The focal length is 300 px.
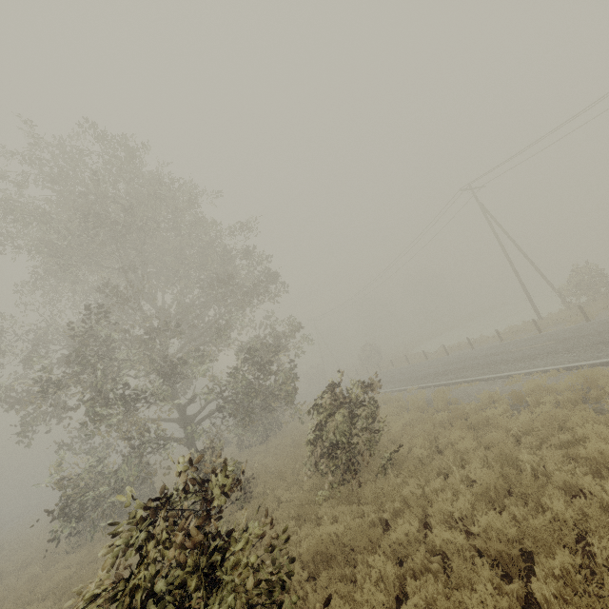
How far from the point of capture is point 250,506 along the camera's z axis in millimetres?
10297

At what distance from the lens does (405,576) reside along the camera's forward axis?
5.15 meters

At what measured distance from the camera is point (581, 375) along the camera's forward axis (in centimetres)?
865

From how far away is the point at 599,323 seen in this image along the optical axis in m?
14.7

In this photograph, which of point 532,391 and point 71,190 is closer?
point 532,391

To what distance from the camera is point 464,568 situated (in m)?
4.95

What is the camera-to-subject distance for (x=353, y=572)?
567 centimetres

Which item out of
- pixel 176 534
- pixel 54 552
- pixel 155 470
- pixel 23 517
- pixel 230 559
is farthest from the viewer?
pixel 23 517

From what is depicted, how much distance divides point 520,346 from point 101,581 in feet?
62.9

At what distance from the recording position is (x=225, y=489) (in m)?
4.32

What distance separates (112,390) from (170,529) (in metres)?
8.14

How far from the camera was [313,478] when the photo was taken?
972 cm

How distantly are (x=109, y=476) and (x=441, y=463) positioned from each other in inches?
477

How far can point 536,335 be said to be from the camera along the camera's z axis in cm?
1823

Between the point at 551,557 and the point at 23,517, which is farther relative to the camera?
the point at 23,517

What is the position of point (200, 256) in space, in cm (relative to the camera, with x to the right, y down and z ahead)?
(-690, -318, 2017)

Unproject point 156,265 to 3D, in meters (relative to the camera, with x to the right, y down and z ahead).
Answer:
(-8.72, -2.33, 17.95)

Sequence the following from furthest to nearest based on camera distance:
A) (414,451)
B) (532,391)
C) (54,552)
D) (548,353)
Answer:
1. (54,552)
2. (548,353)
3. (532,391)
4. (414,451)

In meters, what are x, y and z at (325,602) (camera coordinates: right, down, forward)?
(0.26, 3.66, 3.73)

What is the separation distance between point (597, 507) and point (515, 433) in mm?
4078

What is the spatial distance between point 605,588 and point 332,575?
4185 millimetres

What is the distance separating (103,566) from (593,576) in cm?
613

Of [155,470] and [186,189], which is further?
[186,189]
